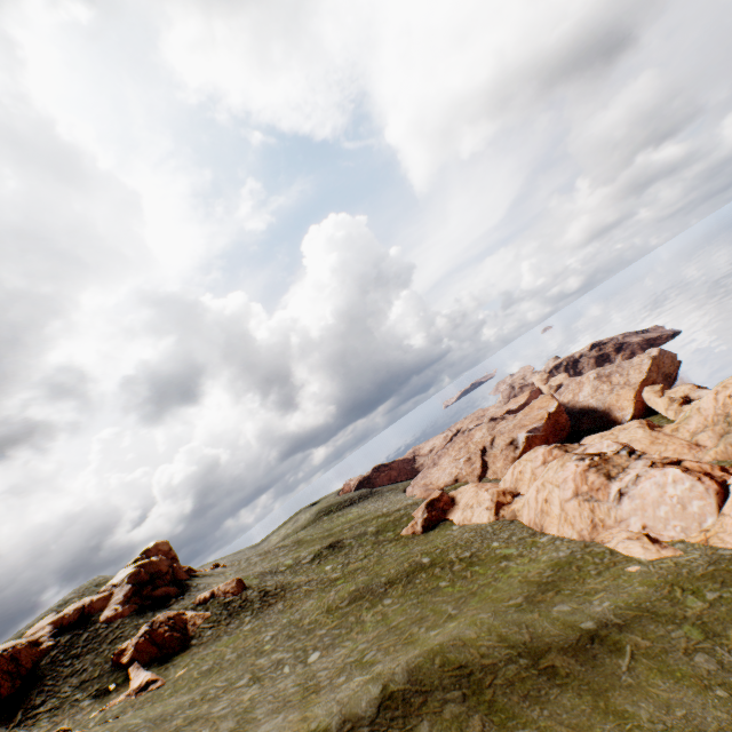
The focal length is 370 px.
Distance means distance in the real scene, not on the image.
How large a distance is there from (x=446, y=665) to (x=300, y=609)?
2326cm

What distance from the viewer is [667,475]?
90.4ft

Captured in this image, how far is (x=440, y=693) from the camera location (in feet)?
50.9

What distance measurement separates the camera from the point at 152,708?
77.4 feet

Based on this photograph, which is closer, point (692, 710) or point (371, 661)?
point (692, 710)

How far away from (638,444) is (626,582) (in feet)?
105

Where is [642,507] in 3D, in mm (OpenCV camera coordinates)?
(21344, 10915, 28281)

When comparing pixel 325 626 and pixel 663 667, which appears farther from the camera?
pixel 325 626

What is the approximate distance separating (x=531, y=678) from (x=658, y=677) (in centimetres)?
466

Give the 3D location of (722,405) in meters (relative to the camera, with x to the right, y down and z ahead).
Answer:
(42.68, 4.73, 43.84)

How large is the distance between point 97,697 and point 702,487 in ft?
163

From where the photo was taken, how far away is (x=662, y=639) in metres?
16.0

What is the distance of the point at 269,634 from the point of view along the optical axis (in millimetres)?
32312

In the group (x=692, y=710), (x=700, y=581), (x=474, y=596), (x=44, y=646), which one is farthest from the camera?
(x=44, y=646)

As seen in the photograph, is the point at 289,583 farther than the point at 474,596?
Yes

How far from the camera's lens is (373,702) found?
617 inches

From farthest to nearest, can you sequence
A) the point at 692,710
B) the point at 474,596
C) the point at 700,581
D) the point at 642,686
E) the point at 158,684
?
1. the point at 158,684
2. the point at 474,596
3. the point at 700,581
4. the point at 642,686
5. the point at 692,710

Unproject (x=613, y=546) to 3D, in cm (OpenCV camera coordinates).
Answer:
(1880, 1367, 2778)

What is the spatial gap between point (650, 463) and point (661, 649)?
1893 cm

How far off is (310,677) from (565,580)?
1733 centimetres

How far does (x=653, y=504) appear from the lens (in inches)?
1090

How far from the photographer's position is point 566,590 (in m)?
23.0

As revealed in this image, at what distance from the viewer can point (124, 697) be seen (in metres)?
29.4
